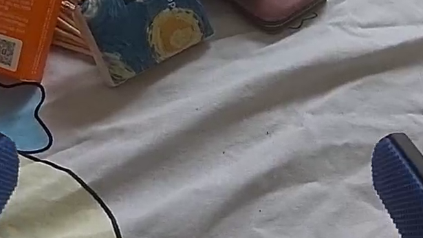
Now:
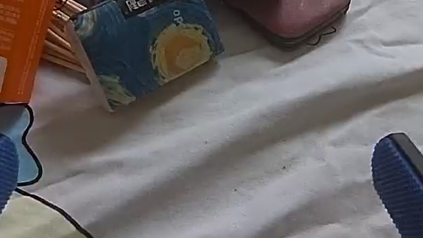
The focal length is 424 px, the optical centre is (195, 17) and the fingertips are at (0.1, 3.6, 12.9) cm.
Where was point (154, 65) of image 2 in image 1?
[151, 44]
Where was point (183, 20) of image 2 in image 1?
[176, 5]
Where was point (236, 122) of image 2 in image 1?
[224, 92]
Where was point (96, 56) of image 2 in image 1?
[100, 36]
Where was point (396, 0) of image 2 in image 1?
out of view
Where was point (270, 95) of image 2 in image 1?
[255, 70]
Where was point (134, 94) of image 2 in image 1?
[134, 70]
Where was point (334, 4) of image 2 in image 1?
out of view
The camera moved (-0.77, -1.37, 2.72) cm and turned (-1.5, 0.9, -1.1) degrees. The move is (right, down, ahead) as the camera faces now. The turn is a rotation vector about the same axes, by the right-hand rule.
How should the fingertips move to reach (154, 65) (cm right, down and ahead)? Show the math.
Same point in image 1: (151, 44)
Lens distortion: small
Without the rotation = (151, 44) rotated by (1.5, -0.9, 1.1) degrees = (144, 32)
Shift in y = 32 - 65 = -33 px
Pixels from centre = 32 - 17 = 15 px
Depth = (focal length * move down - pixels from centre * move ahead) / shift = (424 * (-1.37) - 15 * 2.72) / (-33) = (-580.88 - 40.8) / (-33) = -621.68 / (-33) = 18.8 cm
Right of the camera = (x - centre x) * depth / focal length = (154 - 195) * 18.8 / 424 = -1.8 cm
Down from the camera = (y - centre y) * depth / focal length = (65 - 17) * 18.8 / 424 = 2.1 cm
Offset = (right, down, depth) - fingertips = (-1.8, 2.1, 18.8) - (0.1, 3.6, 12.9) = (-1.9, -1.5, 5.9) cm
Between the fingers? no
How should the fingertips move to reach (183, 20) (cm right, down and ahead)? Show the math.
Same point in image 1: (176, 5)
Lens distortion: small
Without the rotation = (176, 5) rotated by (1.5, -0.9, 1.1) degrees = (170, -7)
Shift in y = -7 - 20 = -27 px
Pixels from centre = -7 - 17 = -24 px
Depth = (focal length * move down - pixels from centre * move ahead) / shift = (424 * (-1.37) - (-24) * 2.72) / (-27) = (-580.88 - (-65.28)) / (-27) = -515.6 / (-27) = 19.1 cm
Right of the camera = (x - centre x) * depth / focal length = (183 - 195) * 19.1 / 424 = -0.5 cm
Down from the camera = (y - centre y) * depth / focal length = (20 - 17) * 19.1 / 424 = 0.1 cm
Offset = (right, down, depth) - fingertips = (-0.5, 0.1, 19.1) - (0.1, 3.6, 12.9) = (-0.6, -3.5, 6.2) cm
Between the fingers? no
